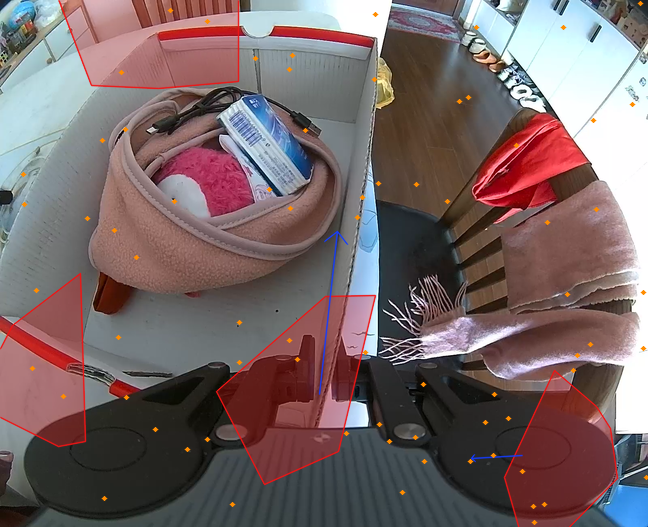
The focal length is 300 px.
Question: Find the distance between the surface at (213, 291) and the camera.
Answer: ~21.1cm.

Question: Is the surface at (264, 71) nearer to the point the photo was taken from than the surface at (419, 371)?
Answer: No.

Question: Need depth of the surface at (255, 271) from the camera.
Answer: ~16.4cm.

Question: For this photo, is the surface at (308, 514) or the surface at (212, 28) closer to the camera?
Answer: The surface at (308, 514).

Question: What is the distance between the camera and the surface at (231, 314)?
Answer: ~20.7cm.

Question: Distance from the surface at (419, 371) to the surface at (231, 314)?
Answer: ~15.5cm.

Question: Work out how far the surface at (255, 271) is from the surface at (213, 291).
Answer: ~6.6cm.

